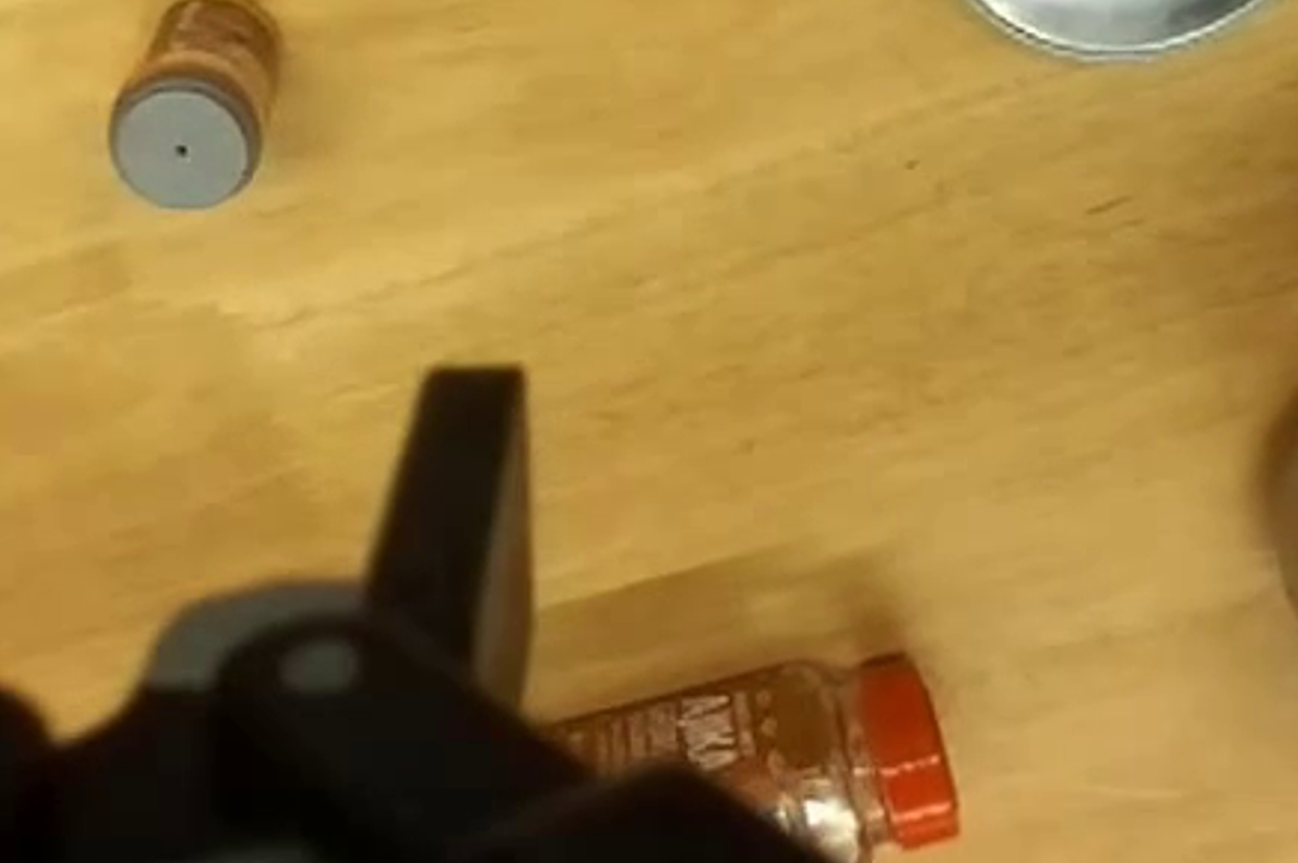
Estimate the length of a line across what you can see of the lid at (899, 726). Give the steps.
True size: about 4.6 cm
Edges: (882, 656), (929, 843)
Size in pixels = sqrt((929 - 882)^2 + (843 - 656)^2) = 193 px
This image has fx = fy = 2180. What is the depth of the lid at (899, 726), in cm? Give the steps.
Distance = focal length * true size / size in pixels = 2180 * 4.6 / 193 = 52.0 cm
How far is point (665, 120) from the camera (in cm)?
47.7
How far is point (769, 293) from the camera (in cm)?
49.7
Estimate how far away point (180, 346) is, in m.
0.490
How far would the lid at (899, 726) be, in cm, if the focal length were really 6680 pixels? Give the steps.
Distance = focal length * true size / size in pixels = 6680 * 4.6 / 193 = 159.2 cm
